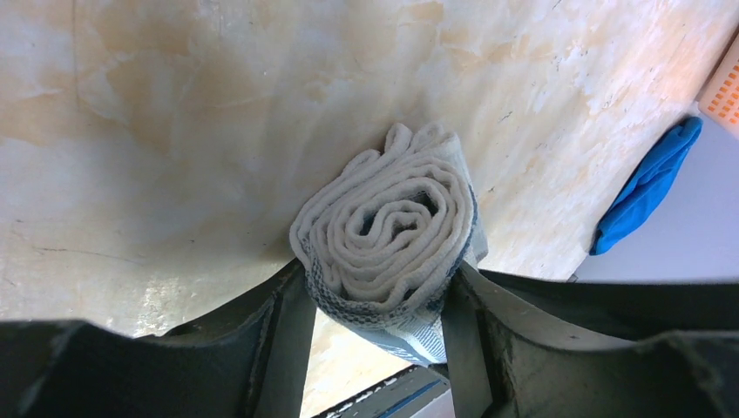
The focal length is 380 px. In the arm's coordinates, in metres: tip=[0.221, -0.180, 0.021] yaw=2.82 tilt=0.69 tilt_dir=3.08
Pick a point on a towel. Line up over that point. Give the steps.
Towel: at (386, 230)
Where the gripper would land: (350, 234)
Offset right in the picture ~ -0.005 m (measured in the arm's xy plane; from this camera angle, the point appears right of the landing spot)
Offset up in the picture ~ 0.028 m
Picture right, in the arm's axes = (cos(yaw), sin(yaw)) = (cos(2.82), sin(2.82)) = (-0.949, 0.316)
Picture up, in the arm's axes = (-sin(yaw), cos(yaw)) = (-0.316, -0.949)
Move = offset right * picture right + offset up * picture up = -0.005 * (-0.949, 0.316) + 0.028 * (-0.316, -0.949) = (-0.004, -0.028) m
New position = tip + move = (0.221, -0.180) + (-0.004, -0.028) = (0.217, -0.208) m
Distance to move = sqrt((-0.004)**2 + (-0.028)**2) = 0.028 m
Lined up before the move (within 0.02 m)? 0.028 >= 0.02, so no
